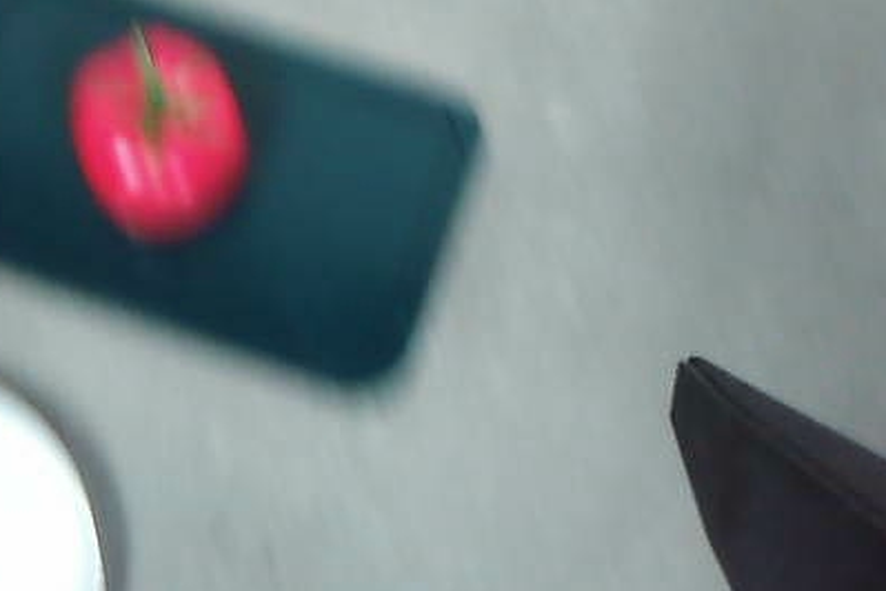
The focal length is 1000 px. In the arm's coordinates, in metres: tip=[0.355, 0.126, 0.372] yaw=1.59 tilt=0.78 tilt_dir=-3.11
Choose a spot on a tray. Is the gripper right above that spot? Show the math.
Tray: pixel (334, 225)
Where the gripper would land: (304, 533)
Offset right in the picture ≈ 0.013 m
Offset up in the picture ≈ 0.138 m
Picture right, in the arm's axes = (cos(yaw), sin(yaw)) = (cos(1.59), sin(1.59)) = (-0.019, 1.000)
Picture up, in the arm's axes = (-sin(yaw), cos(yaw)) = (-1.000, -0.019)
Move = offset right × picture right + offset up × picture up = 0.013 × (-0.019, 1.000) + 0.138 × (-1.000, -0.019) = (-0.138, 0.010) m
Goal = tip + move = (0.355, 0.126) + (-0.138, 0.010) = (0.217, 0.136) m
Distance to move = √((-0.138)² + 0.010²) = 0.138 m
Lined up (within 0.02 m)? 0.138 ≥ 0.02, so no
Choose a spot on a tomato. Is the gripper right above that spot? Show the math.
Tomato: pixel (158, 134)
Where the gripper would land: (304, 533)
Offset right in the picture ≈ -0.064 m
Offset up in the picture ≈ 0.153 m
Picture right, in the arm's axes = (cos(yaw), sin(yaw)) = (cos(1.59), sin(1.59)) = (-0.019, 1.000)
Picture up, in the arm's axes = (-sin(yaw), cos(yaw)) = (-1.000, -0.019)
Move = offset right × picture right + offset up × picture up = -0.064 × (-0.019, 1.000) + 0.153 × (-1.000, -0.019) = (-0.152, -0.067) m
Goal = tip + move = (0.355, 0.126) + (-0.152, -0.067) = (0.203, 0.059) m
Distance to move = √((-0.152)² + (-0.067)²) = 0.166 m
Lined up (within 0.02 m)? 0.166 ≥ 0.02, so no
